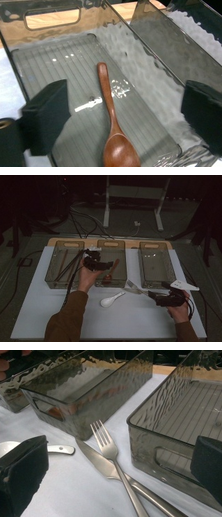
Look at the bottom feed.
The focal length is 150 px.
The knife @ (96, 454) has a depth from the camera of 22 centimetres.
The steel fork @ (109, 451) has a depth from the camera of 22 centimetres.
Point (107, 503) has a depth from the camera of 18 centimetres.
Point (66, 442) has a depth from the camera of 26 centimetres.
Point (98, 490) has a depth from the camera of 19 centimetres.
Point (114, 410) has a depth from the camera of 29 centimetres.
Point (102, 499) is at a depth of 18 centimetres.
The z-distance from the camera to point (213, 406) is 27 centimetres.
